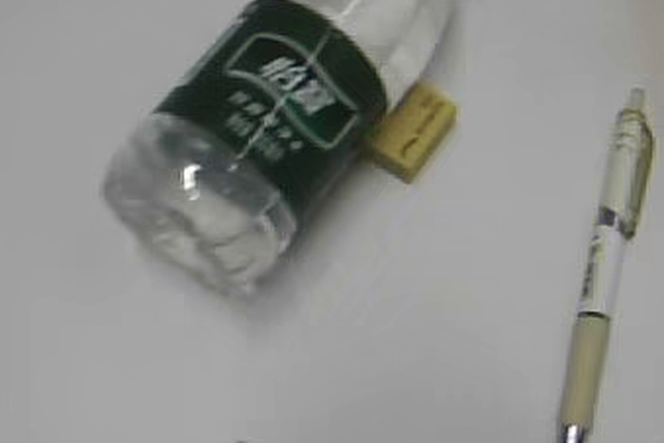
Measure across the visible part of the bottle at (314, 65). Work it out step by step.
Actual span ≈ 5.4 cm
Opposite edges: (244, 12), (382, 117)
Span in the image = sqrt((382 - 244)^2 + (117 - 12)^2) = 173 px
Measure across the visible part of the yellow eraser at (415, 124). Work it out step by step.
Actual span ≈ 3.5 cm
Opposite edges: (386, 167), (439, 92)
Span in the image = sqrt((439 - 386)^2 + (167 - 92)^2) = 92 px
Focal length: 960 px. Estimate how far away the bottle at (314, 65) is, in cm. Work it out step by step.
Depth = focal length * actual span / span in the image = 960 * 5.4 / 173 = 30.0 cm
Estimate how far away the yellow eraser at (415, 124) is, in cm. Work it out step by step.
Depth = focal length * actual span / span in the image = 960 * 3.5 / 92 = 36.5 cm
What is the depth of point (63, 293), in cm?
31.9
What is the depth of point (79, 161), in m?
0.34
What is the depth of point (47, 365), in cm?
30.9
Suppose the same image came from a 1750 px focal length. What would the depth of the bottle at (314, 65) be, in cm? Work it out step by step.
Depth = focal length * actual span / span in the image = 1750 * 5.4 / 173 = 54.6 cm
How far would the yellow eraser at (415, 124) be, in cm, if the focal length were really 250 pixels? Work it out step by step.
Depth = focal length * actual span / span in the image = 250 * 3.5 / 92 = 9.5 cm
